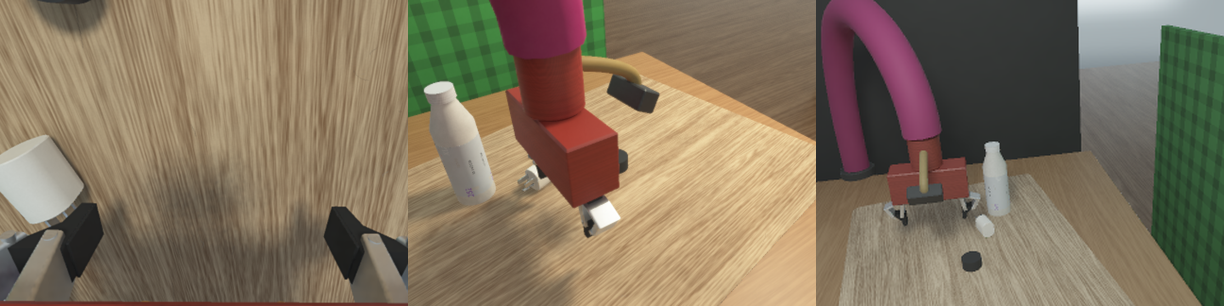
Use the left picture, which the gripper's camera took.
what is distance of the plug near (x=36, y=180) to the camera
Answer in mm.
129 mm.
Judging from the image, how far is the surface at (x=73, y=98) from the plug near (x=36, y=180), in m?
0.044 m.
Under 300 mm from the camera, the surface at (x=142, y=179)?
Yes.
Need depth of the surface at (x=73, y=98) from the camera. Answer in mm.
138 mm.
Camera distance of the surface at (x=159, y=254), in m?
0.193 m.
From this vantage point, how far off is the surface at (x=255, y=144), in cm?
14.8 cm.
